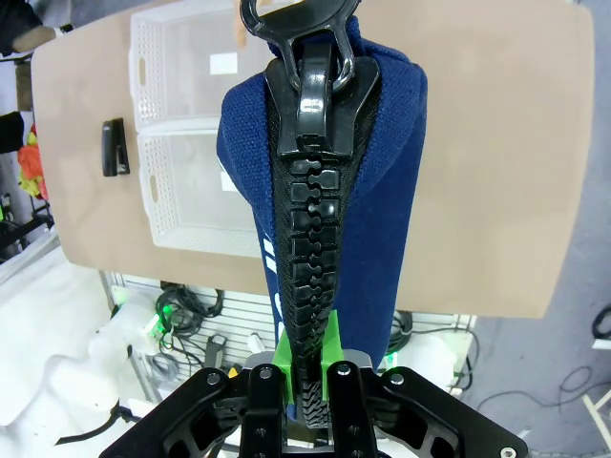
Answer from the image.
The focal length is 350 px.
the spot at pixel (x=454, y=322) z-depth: 0.772 m
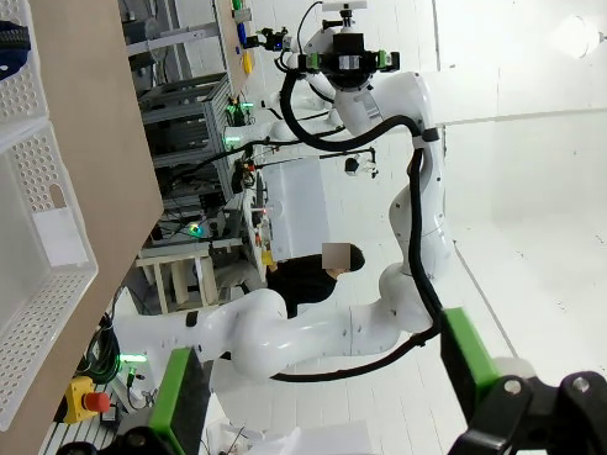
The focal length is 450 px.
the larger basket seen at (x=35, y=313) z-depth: 0.469 m
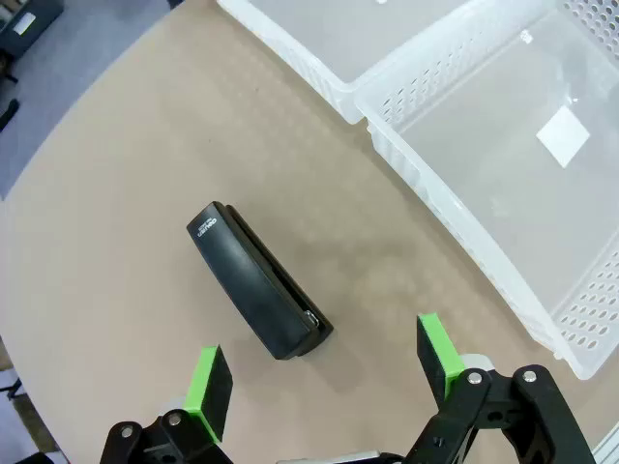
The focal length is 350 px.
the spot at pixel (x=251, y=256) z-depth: 0.211 m
